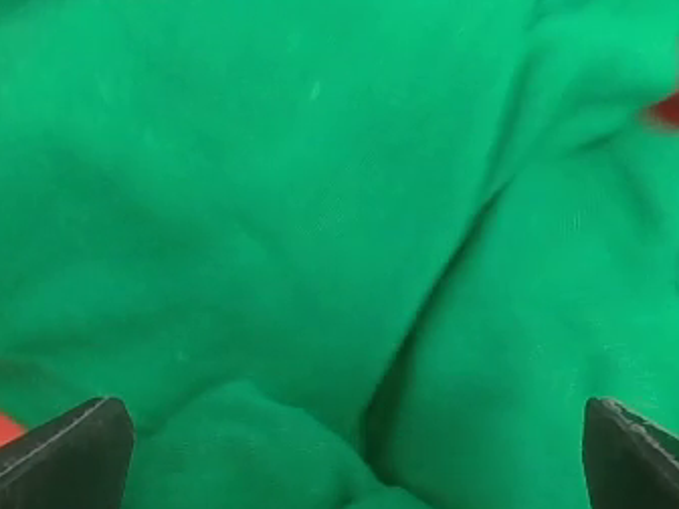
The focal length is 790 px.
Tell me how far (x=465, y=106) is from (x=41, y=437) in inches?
3.89

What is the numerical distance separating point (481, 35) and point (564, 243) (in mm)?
47

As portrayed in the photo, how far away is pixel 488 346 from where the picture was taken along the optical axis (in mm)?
167

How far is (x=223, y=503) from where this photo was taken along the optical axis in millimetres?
152

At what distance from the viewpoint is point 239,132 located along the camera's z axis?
6.44 inches

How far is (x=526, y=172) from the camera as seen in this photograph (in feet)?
0.549

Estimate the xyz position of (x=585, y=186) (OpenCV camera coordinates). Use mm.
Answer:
(54, -15, 171)

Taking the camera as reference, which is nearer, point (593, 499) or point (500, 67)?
point (593, 499)

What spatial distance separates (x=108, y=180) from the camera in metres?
0.166

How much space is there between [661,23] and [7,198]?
0.146 meters

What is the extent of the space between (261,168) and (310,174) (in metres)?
0.010

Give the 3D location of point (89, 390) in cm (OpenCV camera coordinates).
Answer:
(-5.5, 3.0, 17.6)

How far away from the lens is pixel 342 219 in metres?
0.162

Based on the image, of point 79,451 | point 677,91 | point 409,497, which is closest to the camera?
point 79,451

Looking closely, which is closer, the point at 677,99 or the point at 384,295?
the point at 384,295

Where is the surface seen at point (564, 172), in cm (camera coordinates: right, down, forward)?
(5.0, -1.8, 17.1)

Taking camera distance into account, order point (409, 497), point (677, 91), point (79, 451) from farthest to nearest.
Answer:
point (677, 91)
point (409, 497)
point (79, 451)

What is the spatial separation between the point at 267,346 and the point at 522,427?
5.8 cm

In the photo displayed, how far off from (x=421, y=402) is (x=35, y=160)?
0.310 feet

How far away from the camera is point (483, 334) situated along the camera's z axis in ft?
0.547

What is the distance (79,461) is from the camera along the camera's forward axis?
4.96 inches

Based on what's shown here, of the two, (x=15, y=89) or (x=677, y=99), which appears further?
(x=677, y=99)

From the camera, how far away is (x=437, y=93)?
160 millimetres
